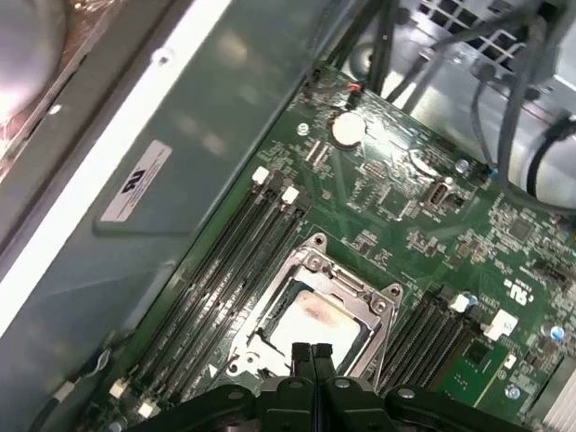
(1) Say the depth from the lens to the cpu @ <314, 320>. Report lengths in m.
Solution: It's about 0.22 m away.
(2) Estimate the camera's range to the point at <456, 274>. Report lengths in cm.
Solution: Around 22 cm.
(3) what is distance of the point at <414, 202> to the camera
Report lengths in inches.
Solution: Looks like 9 in.
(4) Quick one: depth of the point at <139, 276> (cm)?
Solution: About 18 cm.
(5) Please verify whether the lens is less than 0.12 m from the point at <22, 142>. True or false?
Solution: False
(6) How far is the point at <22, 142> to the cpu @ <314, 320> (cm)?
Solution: Around 23 cm, point to point.
